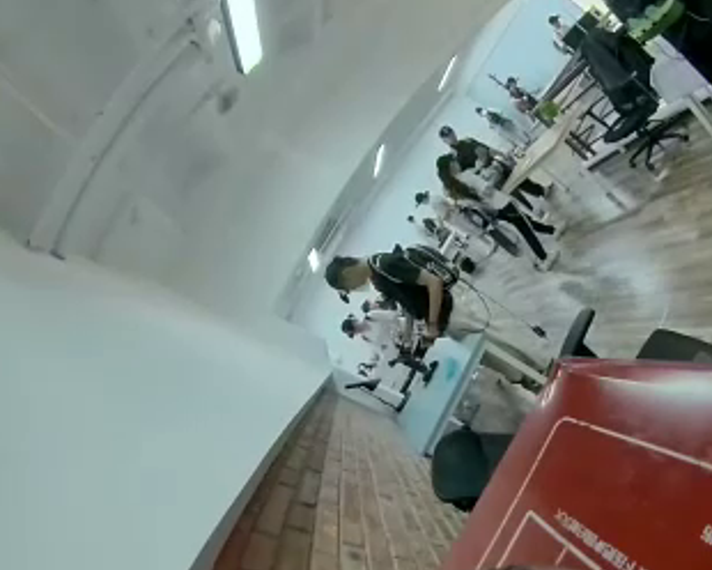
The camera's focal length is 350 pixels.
* **measured depth of the spot at pixel (453, 401):** 1.91 meters
* **the spot at pixel (692, 396) depth (from camera):** 0.07 meters
* **the spot at pixel (469, 97) farther than the spot at pixel (396, 463) by:** 2.73 meters
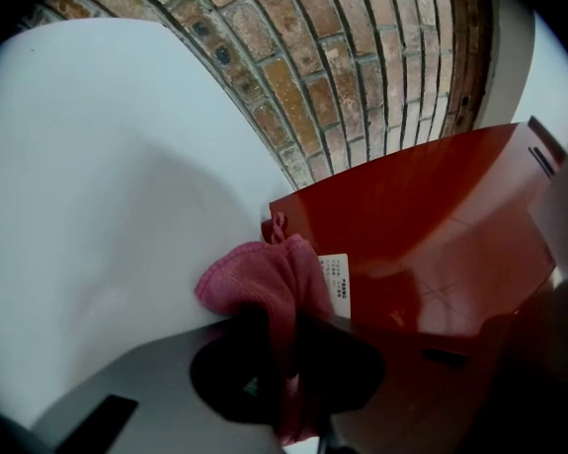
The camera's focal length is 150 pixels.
* **measured depth of the spot at pixel (355, 179):** 0.14 meters
* **the spot at pixel (158, 150) depth (from camera):** 0.07 meters
* **the spot at pixel (375, 135) farther than the spot at pixel (281, 117) by:** 0.05 meters
